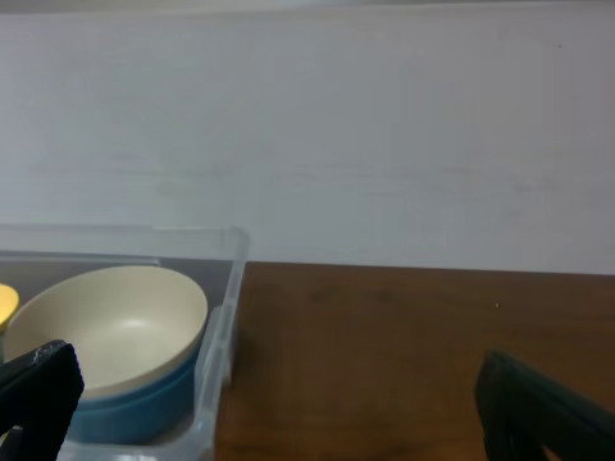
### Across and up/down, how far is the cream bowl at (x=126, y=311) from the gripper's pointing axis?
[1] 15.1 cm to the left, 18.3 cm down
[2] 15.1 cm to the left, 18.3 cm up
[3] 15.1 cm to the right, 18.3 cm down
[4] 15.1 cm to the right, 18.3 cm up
[1]

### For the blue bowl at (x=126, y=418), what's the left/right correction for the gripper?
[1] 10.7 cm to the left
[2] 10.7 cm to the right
[1]

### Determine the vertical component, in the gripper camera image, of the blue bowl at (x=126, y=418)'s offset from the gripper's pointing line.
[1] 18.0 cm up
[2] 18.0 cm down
[2]

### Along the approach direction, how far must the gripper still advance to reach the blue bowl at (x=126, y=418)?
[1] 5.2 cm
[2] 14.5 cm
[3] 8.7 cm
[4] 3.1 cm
[2]

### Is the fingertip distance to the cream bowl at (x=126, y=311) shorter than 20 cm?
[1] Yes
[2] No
[2]

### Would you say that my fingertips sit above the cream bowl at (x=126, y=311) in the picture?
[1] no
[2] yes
[1]

